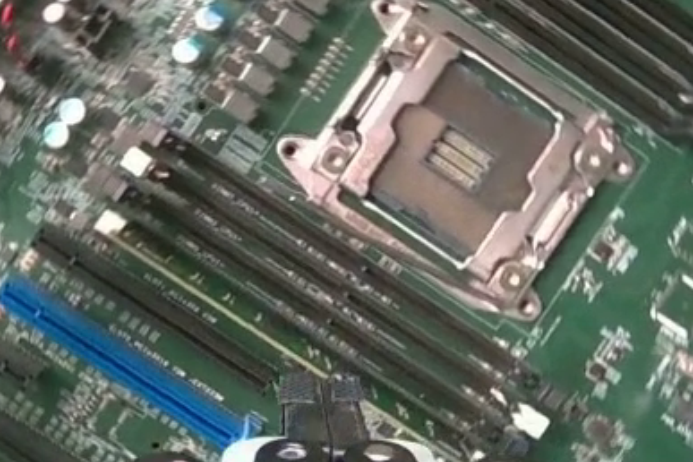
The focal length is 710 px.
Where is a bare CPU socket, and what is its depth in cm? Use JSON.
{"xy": [466, 160], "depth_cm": 23.2}
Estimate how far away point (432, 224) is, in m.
0.231
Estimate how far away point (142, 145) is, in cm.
22.5
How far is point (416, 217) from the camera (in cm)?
23.1
